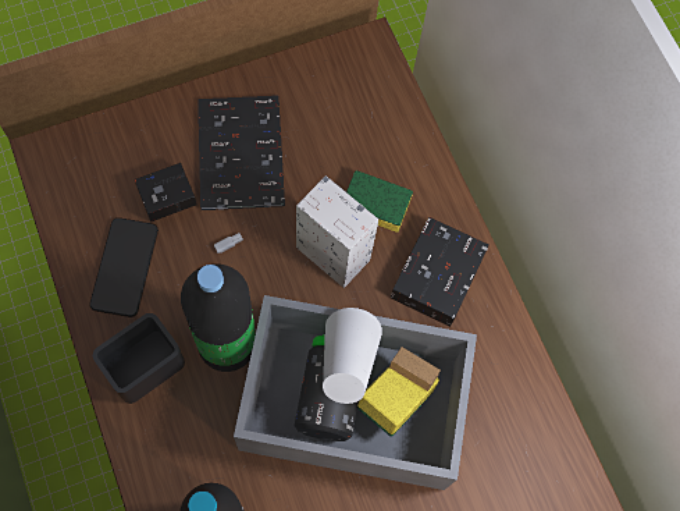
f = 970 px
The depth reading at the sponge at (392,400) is 1.35 m.
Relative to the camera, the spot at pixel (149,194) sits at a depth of 1.49 m.
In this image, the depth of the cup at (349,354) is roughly 1.26 m.
